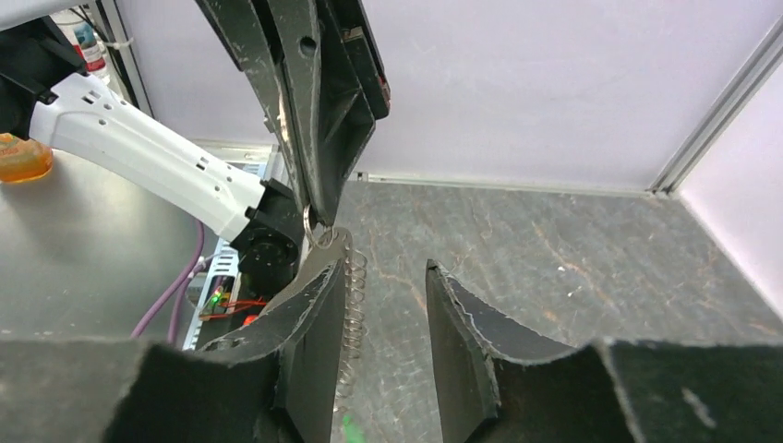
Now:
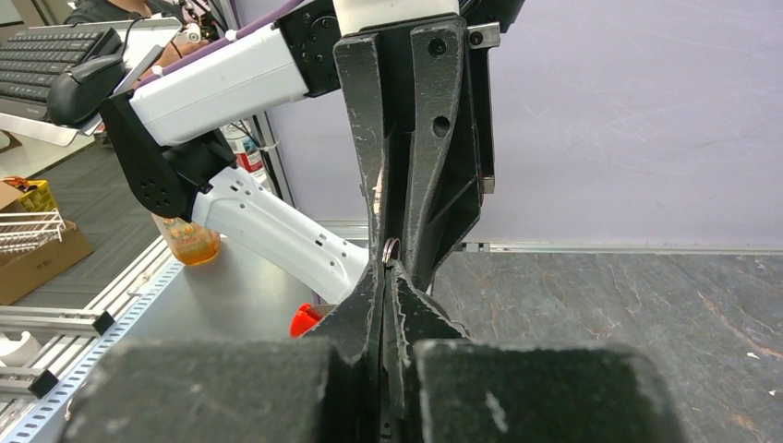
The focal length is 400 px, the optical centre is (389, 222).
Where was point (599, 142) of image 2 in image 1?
[473, 86]
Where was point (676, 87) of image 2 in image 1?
[538, 45]
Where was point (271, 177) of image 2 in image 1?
[124, 82]
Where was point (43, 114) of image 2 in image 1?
out of view
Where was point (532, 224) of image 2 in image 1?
[407, 158]
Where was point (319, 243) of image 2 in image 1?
[200, 167]
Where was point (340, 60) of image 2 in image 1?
out of view
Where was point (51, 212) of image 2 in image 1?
out of view
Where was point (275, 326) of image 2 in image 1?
[141, 253]
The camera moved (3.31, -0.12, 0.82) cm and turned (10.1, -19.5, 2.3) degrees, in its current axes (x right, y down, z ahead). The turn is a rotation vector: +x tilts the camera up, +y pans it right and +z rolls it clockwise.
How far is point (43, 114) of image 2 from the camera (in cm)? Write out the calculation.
Same point in image 1: out of view, so can't triangulate
Depth by eye ≈ 45.5 cm
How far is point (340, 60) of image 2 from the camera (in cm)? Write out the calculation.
Same point in image 1: out of view, so can't triangulate
Depth by eye ≈ 18.1 cm
